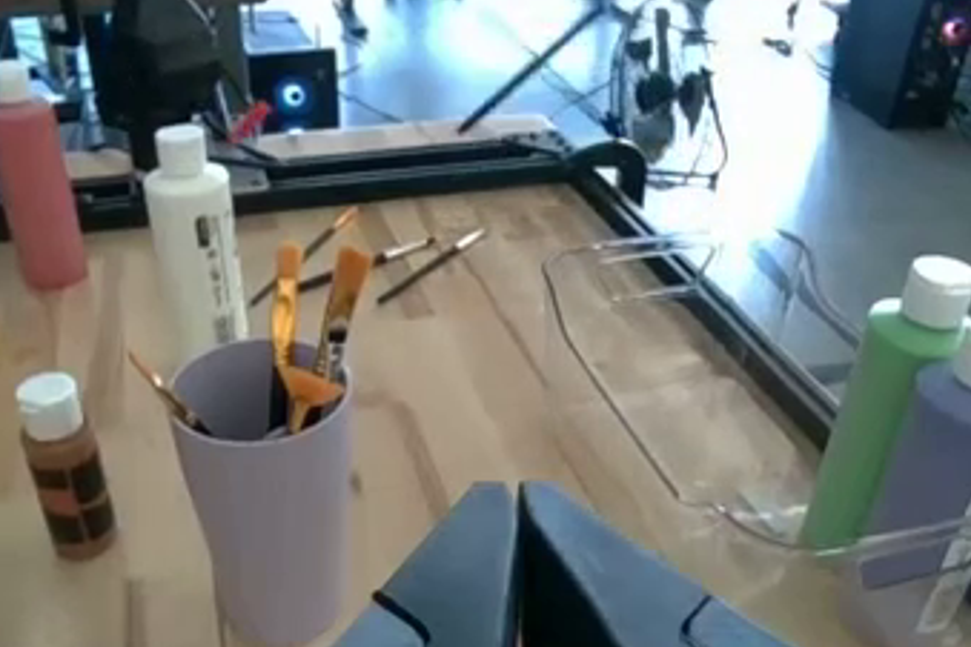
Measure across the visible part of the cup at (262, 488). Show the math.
Actual span ≈ 14.4 cm
Edges: (262, 339), (262, 642)
Span in the image = 642 − 339 = 303 px
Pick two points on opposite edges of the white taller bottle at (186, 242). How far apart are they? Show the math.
Actual span ≈ 4.5 cm
Edges: (157, 248), (233, 234)
Span in the image = √((233 − 157)² + (248 − 234)²) = 77 px
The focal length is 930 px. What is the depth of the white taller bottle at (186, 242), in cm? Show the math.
Depth = focal length × actual span ÷ span in the image = 930 × 4.5 ÷ 77 = 54.4 cm
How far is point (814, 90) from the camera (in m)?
3.55
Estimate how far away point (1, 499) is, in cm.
51.4
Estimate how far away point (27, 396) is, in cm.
42.9
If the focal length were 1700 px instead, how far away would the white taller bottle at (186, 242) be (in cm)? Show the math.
Depth = focal length × actual span ÷ span in the image = 1700 × 4.5 ÷ 77 = 99.4 cm
